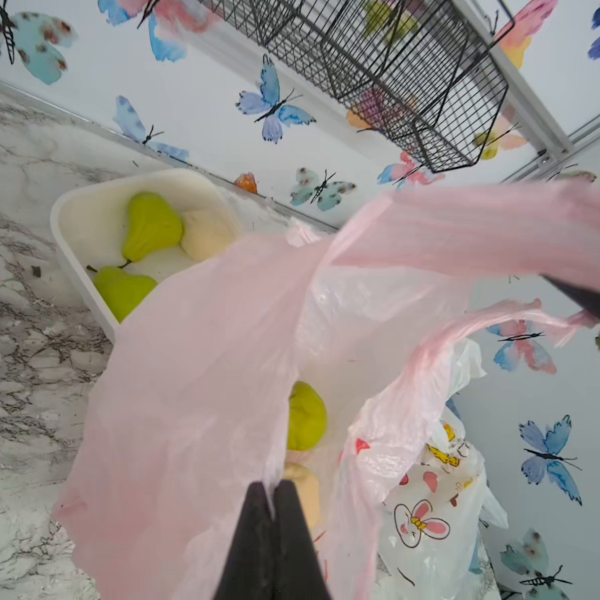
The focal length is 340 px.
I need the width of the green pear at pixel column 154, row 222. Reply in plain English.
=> From the image, the width of the green pear at pixel column 154, row 222 is estimated at 6.8 cm.
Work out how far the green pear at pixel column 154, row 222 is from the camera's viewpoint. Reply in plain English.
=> From the look of it, the green pear at pixel column 154, row 222 is 44.2 cm from the camera.
